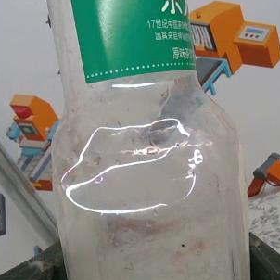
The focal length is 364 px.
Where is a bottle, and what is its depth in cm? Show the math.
Pixel: (147, 150)
Edge pixels: (56, 193), (243, 181)
Span in the image = sqrt((243 - 56)^2 + (193 - 181)^2) = 187 px
True span ≈ 5.2 cm
Distance from the camera = focal length * true span / span in the image = 364 * 5.2 / 187 = 10.1 cm
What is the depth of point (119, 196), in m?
0.091
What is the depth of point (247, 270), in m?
0.104
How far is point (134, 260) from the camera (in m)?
0.092
